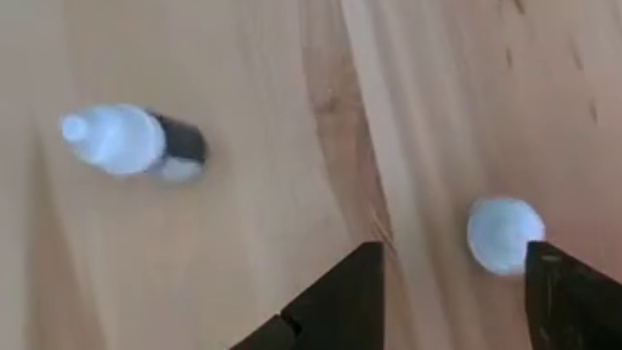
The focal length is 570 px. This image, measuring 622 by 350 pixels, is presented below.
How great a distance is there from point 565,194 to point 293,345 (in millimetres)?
114

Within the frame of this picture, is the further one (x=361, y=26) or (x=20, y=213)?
(x=20, y=213)

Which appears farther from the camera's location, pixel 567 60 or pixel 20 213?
pixel 20 213

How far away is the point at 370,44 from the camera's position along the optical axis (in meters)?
0.171

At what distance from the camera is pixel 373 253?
0.099m

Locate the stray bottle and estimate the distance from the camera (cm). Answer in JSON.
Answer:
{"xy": [131, 141], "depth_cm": 14.7}

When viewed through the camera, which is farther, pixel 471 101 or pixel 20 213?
pixel 20 213

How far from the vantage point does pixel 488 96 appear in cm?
16.0

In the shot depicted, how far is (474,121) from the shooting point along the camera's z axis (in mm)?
161

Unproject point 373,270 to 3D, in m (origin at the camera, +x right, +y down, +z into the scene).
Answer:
(0.010, 0.015, 0.091)

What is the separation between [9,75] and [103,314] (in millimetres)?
84

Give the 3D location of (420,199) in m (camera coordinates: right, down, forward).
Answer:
(0.033, 0.007, 0.164)

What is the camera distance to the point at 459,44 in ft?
0.537

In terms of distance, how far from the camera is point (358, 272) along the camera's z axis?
0.293ft

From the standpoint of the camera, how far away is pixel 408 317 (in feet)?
0.534

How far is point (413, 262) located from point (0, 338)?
133 mm

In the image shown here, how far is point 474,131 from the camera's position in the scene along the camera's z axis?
0.527 feet

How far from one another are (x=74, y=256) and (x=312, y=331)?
0.141 meters
